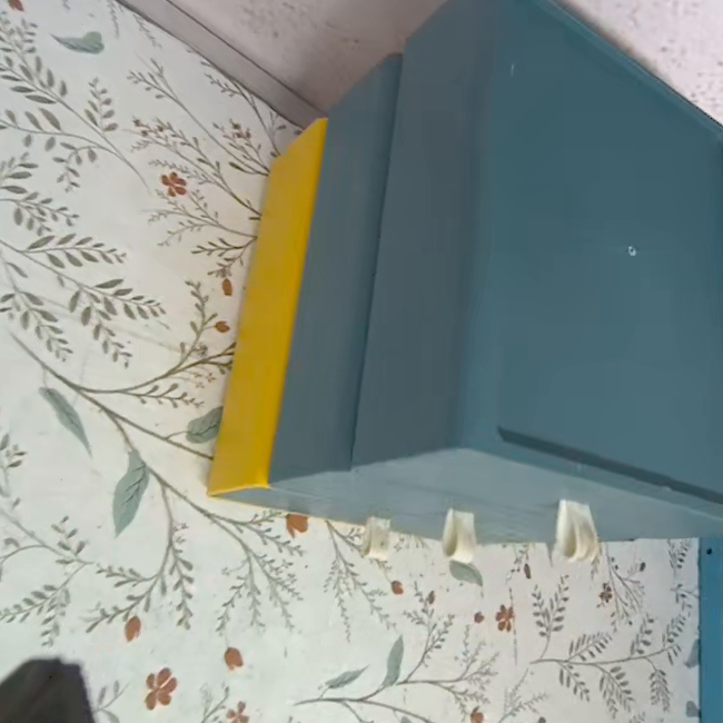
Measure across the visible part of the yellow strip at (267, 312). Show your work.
True size ≈ 19.5 cm
Edge pixels: (236, 490), (298, 137)
Size in the image = √((298 − 236)² + (490 − 137)²) = 358 px
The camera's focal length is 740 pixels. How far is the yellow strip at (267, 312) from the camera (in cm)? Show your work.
Depth = focal length × true size ÷ size in the image = 740 × 19.5 ÷ 358 = 40.3 cm
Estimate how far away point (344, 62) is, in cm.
51.4
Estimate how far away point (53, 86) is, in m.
0.415
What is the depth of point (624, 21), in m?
0.456
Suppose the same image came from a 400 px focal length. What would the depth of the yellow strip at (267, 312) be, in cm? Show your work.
Depth = focal length × true size ÷ size in the image = 400 × 19.5 ÷ 358 = 21.8 cm
